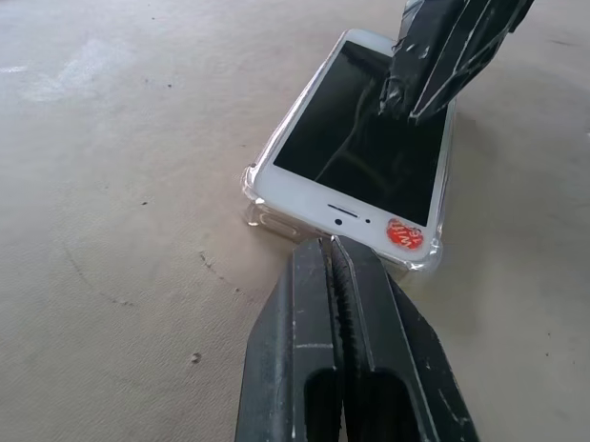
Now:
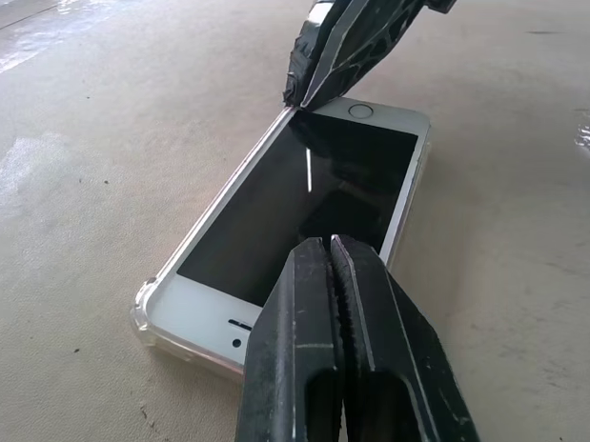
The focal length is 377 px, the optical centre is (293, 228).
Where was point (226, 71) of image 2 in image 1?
[278, 21]
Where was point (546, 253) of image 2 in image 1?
[547, 202]
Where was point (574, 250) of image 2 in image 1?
[571, 204]
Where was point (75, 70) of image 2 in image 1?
out of view
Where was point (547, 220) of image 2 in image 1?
[550, 179]
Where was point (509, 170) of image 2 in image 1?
[521, 138]
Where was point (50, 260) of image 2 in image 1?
[121, 135]
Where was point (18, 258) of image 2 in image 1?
[92, 128]
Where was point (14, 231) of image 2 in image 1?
[88, 108]
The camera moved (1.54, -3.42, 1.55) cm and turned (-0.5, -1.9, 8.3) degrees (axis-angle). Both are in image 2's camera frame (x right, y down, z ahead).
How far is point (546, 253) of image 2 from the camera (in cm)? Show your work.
In image 1: (547, 202)
Lens distortion: small
With the camera's turn undone = (547, 202) rotated by (0.5, 1.9, -8.3) degrees = (559, 160)
Disparity in y = 160 − 253 = -93 px
Pixels from centre = 160 − 228 = -68 px
Depth = (focal length × move down − pixels from centre × move ahead) / disparity = (377 × (-3.42) − (-68) × 1.55) / (-93) = (-1289.34 − (-105.4)) / (-93) = -1183.94 / (-93) = 12.7 cm
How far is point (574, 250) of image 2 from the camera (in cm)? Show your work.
In image 1: (571, 204)
Lens distortion: small
With the camera's turn undone = (571, 204) rotated by (0.5, 1.9, -8.3) degrees = (584, 158)
Disparity in y = 158 − 250 = -92 px
Pixels from centre = 158 − 228 = -70 px
Depth = (focal length × move down − pixels from centre × move ahead) / disparity = (377 × (-3.42) − (-70) × 1.55) / (-92) = (-1289.34 − (-108.5)) / (-92) = -1180.84 / (-92) = 12.8 cm
